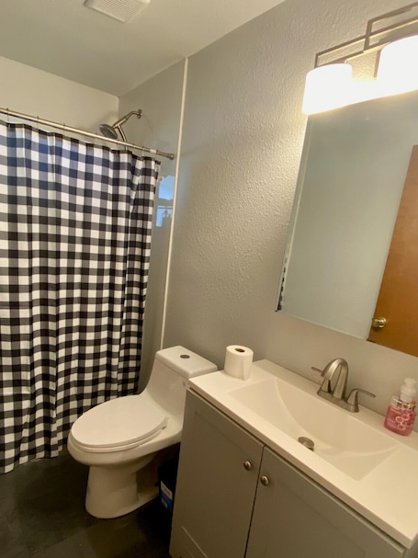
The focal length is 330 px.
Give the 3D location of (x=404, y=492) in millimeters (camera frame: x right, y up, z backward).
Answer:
(457, -505, -785)

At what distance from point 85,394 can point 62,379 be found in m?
0.18

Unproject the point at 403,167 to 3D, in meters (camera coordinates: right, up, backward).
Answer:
(0.59, 0.33, -1.08)

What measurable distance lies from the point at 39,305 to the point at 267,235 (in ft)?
3.83

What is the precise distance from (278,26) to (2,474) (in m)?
2.46

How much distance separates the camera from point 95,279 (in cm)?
174

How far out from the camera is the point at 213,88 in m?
1.68

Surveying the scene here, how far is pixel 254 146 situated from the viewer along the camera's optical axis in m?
1.51

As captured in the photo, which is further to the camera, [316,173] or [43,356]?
[43,356]

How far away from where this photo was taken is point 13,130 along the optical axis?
1.43 metres

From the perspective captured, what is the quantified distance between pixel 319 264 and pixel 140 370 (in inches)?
54.5

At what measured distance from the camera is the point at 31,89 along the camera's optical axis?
2.04 metres

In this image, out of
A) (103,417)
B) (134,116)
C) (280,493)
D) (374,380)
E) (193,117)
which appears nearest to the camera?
(280,493)

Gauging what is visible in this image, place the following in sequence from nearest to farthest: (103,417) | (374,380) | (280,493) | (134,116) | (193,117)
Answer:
(280,493)
(374,380)
(103,417)
(193,117)
(134,116)

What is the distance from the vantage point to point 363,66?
3.87ft

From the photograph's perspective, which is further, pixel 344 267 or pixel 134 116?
pixel 134 116

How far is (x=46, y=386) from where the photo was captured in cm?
170

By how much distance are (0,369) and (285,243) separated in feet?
4.85

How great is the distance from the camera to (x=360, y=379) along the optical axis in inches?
45.7

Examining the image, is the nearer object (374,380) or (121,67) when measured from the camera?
(374,380)

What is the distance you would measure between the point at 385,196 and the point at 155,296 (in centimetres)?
138

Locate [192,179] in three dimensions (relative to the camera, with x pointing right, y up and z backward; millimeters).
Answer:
(-98, 529, -1814)

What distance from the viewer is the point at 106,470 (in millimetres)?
1384
